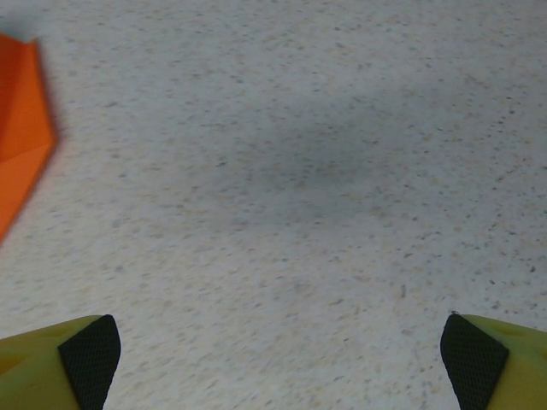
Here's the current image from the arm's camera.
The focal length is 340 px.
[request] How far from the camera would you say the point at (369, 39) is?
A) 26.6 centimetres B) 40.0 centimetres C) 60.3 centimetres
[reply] A
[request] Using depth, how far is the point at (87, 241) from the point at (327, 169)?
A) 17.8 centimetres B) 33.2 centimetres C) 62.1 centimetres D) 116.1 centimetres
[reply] A
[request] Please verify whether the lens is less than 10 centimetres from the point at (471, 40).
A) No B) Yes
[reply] A
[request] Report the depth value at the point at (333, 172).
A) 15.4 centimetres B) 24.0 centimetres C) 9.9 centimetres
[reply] B
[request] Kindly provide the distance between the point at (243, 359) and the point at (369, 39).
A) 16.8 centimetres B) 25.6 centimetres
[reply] B
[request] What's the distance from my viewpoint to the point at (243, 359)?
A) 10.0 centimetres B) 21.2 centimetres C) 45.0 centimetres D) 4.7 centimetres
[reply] B
